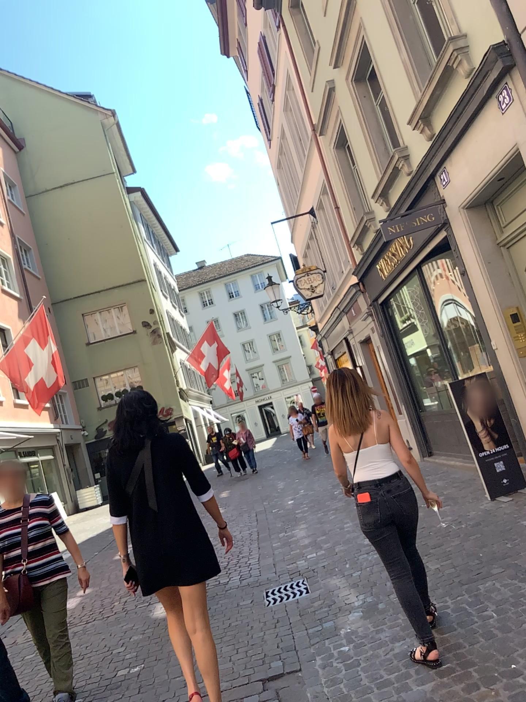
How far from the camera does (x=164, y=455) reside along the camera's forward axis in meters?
2.98

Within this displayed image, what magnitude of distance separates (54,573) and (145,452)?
54.1 inches

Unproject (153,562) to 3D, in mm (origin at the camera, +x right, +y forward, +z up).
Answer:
(-540, 2867, -1040)

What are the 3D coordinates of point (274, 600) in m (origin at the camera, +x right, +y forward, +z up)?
(0.08, 4.52, -1.94)

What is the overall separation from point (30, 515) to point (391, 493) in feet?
7.47

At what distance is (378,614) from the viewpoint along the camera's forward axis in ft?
12.3

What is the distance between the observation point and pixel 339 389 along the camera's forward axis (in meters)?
3.22

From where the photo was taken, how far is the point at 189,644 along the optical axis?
3010 millimetres

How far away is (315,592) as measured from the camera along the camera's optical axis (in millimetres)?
4469

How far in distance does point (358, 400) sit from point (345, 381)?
0.13 metres

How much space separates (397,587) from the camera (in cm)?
307

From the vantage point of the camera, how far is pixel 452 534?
16.0ft

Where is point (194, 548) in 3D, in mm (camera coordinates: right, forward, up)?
(-338, 2857, -970)

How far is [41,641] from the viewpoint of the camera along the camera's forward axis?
3.74m

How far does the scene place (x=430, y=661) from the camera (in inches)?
114

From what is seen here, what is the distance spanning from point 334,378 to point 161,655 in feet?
8.14

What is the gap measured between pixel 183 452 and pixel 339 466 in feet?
2.86
